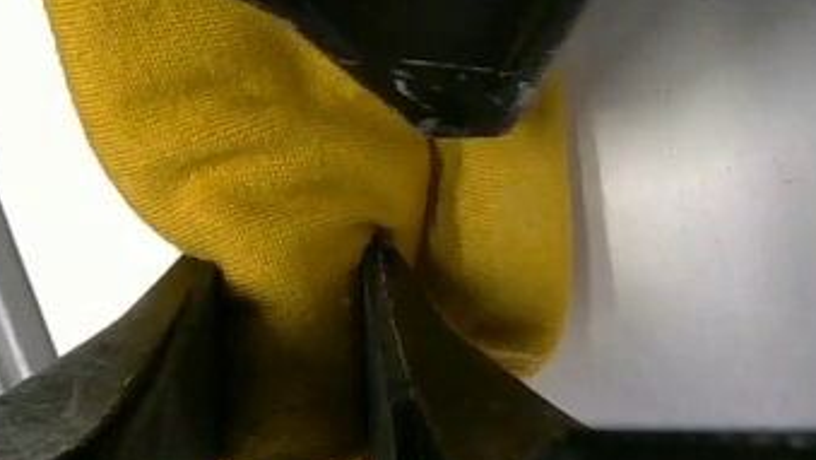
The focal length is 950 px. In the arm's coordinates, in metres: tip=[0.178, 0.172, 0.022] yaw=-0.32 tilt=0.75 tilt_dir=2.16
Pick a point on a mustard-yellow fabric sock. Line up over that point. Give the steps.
Mustard-yellow fabric sock: pixel (239, 140)
Where the gripper would land: (355, 218)
Offset right in the image ≈ 0.004 m
Offset up in the image ≈ 0.028 m
Image right, in the arm's axes = (cos(yaw), sin(yaw)) = (cos(-0.32), sin(-0.32)) = (0.949, -0.315)
Image up, in the arm's axes = (-sin(yaw), cos(yaw)) = (0.315, 0.949)
Move = offset right · image right + offset up · image up = 0.004 · (0.949, -0.315) + 0.028 · (0.315, 0.949) = (0.013, 0.025) m
New position = tip + move = (0.178, 0.172) + (0.013, 0.025) = (0.191, 0.197) m
Distance to move = √(0.013² + 0.025²) = 0.028 m
Already lined up (within 0.02 m)? 0.028 ≥ 0.02, so no
